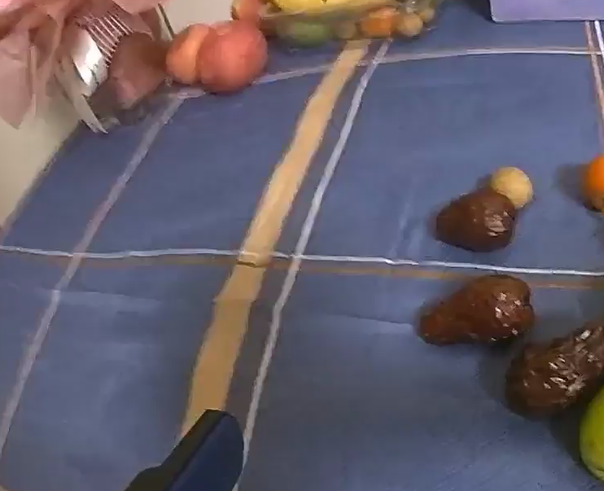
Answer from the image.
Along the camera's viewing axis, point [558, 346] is 19.5 cm out.
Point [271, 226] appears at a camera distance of 38.0 cm.
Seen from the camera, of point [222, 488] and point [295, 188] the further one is point [295, 188].
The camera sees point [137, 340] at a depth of 38.6 cm.
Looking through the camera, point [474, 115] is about 34.6 cm away.
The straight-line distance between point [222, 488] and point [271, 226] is 29.0 cm.
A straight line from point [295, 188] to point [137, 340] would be 17.6 cm long.
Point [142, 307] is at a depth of 40.8 cm.
